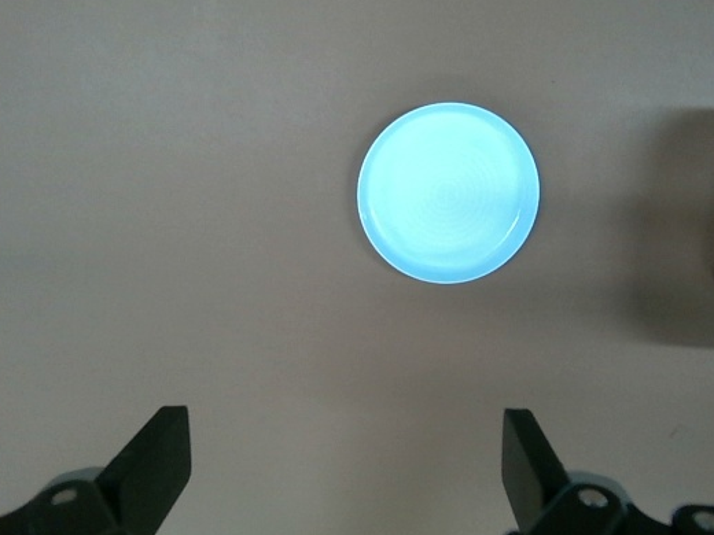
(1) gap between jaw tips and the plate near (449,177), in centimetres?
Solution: 41.7 centimetres.
